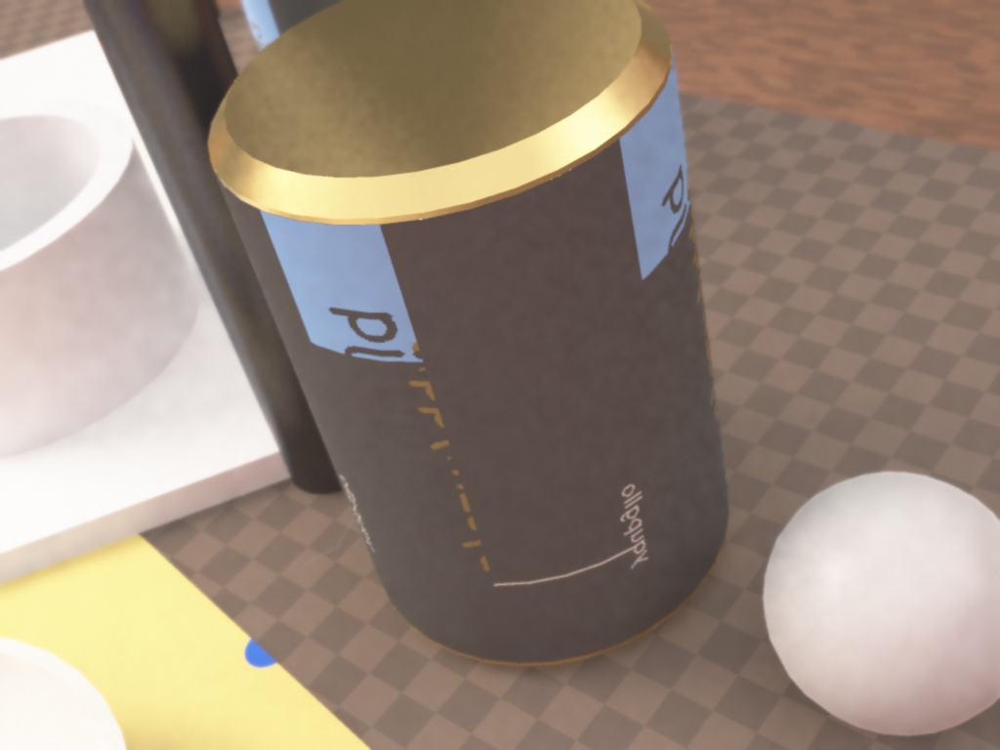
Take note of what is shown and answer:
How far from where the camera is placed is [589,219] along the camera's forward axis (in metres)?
0.18

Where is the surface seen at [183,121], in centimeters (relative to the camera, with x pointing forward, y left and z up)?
(22.7, 5.7, 4.5)

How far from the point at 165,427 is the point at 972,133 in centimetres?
155.8

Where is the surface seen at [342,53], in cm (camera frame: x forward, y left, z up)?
(20.5, 2.5, 5.2)

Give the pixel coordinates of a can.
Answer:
(491, 308)

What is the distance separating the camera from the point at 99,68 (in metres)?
0.47

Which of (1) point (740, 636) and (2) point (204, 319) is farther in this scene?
(2) point (204, 319)

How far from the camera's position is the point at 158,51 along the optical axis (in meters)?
0.22

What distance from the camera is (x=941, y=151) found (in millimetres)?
341

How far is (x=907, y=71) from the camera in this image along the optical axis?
71.08 inches

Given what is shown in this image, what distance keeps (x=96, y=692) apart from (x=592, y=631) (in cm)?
8.9

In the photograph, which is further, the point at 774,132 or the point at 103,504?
the point at 774,132

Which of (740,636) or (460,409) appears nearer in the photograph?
(460,409)

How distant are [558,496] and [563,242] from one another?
0.158ft

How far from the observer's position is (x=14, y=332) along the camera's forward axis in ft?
0.95

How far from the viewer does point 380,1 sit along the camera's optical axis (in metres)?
0.22

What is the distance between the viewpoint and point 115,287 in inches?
11.95

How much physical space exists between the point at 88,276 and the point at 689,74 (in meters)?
1.73
